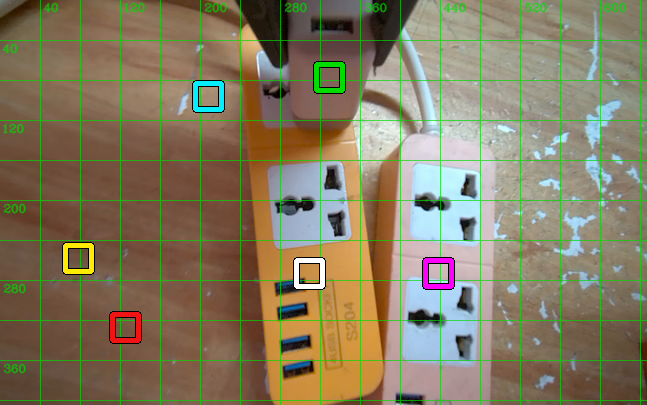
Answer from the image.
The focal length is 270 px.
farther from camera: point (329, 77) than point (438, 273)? nope
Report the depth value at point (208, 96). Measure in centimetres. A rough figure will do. 16
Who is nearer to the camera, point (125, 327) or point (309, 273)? point (309, 273)
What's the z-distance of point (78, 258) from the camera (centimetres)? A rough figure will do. 14
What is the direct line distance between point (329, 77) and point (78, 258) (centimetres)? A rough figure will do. 15
